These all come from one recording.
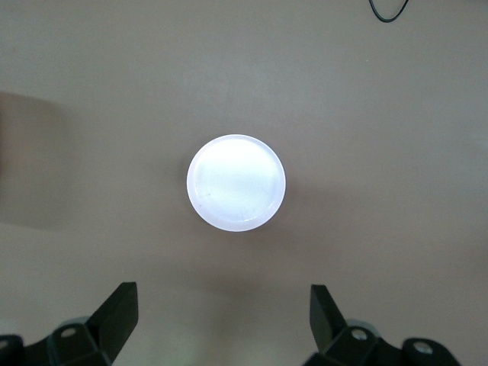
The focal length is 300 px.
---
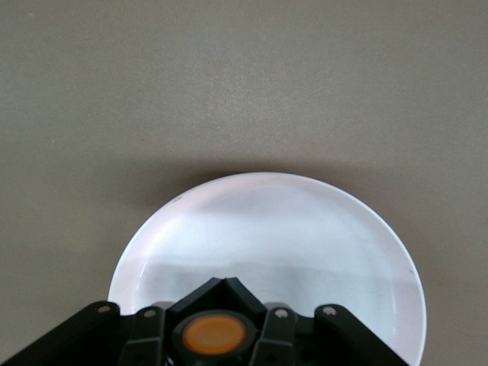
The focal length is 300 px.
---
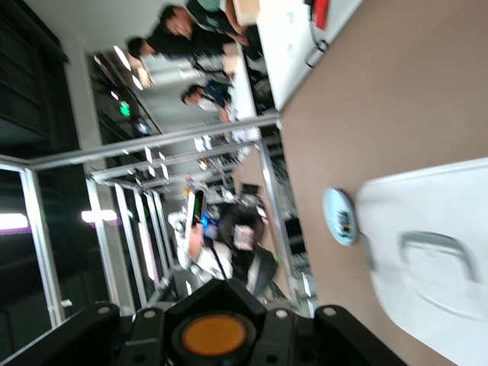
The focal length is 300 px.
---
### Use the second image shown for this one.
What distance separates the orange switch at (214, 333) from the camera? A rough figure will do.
102 millimeters

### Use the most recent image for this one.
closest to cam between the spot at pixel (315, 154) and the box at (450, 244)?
the box at (450, 244)

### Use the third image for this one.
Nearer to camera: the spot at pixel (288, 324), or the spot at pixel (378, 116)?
the spot at pixel (288, 324)

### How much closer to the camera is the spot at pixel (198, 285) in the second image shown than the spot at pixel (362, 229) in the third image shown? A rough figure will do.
321 millimeters

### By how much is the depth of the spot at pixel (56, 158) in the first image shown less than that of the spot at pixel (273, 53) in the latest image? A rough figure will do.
749 millimeters

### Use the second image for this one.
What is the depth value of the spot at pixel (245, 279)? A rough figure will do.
180 millimeters

